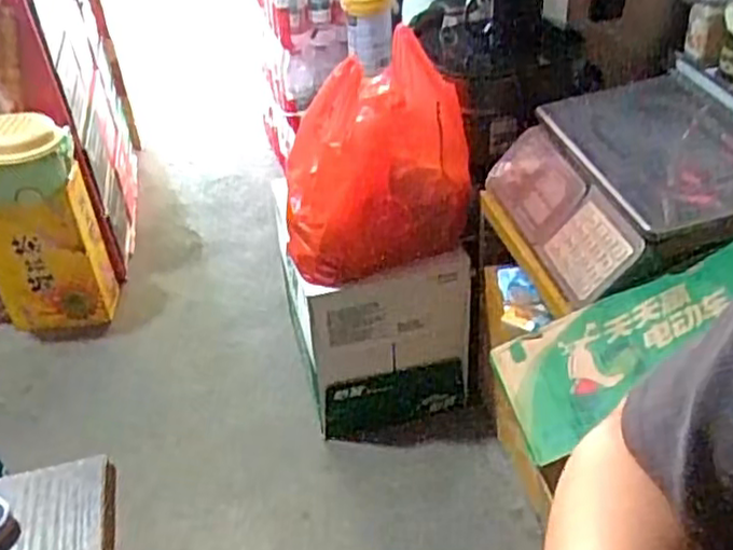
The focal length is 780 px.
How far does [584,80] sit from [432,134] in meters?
0.36

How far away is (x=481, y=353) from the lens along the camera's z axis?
1397 millimetres

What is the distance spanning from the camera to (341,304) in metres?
1.25

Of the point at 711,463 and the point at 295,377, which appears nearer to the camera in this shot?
the point at 711,463

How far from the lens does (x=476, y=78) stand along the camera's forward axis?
1200mm

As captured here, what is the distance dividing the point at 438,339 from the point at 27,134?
85.3cm

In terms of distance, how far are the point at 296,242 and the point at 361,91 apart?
0.25 meters

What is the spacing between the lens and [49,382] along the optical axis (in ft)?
5.18

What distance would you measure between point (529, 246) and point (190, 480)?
2.438 feet

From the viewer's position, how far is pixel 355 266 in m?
1.28

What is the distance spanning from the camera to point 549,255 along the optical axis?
1021 millimetres

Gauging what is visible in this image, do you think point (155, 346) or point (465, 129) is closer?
point (465, 129)

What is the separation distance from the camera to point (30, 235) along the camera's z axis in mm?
1538

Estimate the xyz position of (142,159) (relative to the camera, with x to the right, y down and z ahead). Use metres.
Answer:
(-0.641, -0.332, 2.235)

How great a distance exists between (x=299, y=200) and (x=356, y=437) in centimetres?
48.5

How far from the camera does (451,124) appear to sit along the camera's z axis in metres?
1.20

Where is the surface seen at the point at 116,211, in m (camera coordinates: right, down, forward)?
(-0.580, -0.147, 1.813)

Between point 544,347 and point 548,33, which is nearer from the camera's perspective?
point 544,347

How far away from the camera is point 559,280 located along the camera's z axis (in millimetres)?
1002

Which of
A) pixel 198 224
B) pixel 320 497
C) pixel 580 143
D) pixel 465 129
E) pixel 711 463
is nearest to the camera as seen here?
pixel 711 463

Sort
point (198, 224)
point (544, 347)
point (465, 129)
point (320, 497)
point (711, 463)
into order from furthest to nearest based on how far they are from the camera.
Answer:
1. point (198, 224)
2. point (320, 497)
3. point (465, 129)
4. point (544, 347)
5. point (711, 463)

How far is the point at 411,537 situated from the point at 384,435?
0.22m

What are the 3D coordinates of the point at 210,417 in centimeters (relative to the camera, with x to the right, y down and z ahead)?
(-30.0, 27.5, 150.1)
